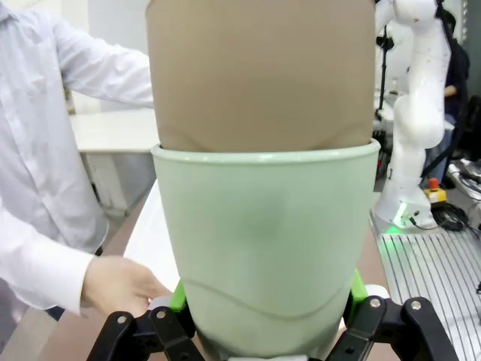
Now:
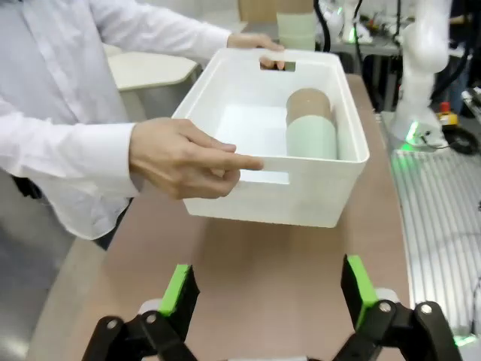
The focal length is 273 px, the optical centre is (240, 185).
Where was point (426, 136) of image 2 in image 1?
[415, 217]
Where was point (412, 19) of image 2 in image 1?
[395, 93]
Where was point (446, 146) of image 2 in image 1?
[435, 226]
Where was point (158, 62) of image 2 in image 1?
[135, 127]
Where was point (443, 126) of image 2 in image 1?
[432, 204]
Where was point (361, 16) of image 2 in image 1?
hidden
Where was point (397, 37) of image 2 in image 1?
[380, 112]
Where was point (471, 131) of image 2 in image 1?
[460, 205]
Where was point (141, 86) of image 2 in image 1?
[114, 150]
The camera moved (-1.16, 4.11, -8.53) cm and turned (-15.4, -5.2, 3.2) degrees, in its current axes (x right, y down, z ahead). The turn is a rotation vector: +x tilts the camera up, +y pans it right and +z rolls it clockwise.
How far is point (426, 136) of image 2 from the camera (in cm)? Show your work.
Match in image 1: (415, 217)
Lens distortion: too large to triangulate
Depth ≈ 79.7 cm
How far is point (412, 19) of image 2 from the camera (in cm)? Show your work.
Match in image 1: (395, 93)
Lens distortion: too large to triangulate
Depth ≈ 202.4 cm
